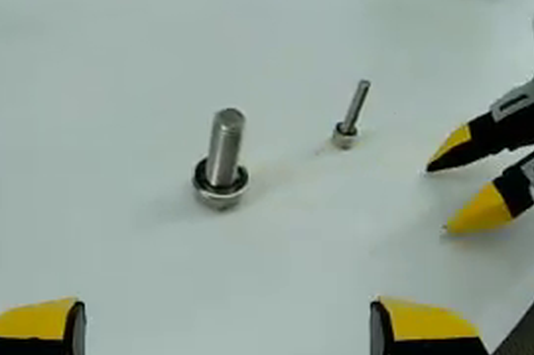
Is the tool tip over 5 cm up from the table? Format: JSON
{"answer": true}
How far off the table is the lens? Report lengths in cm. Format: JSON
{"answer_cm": 22.2}
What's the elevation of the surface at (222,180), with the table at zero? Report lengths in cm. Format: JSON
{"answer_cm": 1.5}
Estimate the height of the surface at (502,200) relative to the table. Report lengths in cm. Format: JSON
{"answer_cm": 5.3}
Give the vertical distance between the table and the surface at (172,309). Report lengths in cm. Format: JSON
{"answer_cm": 0.0}
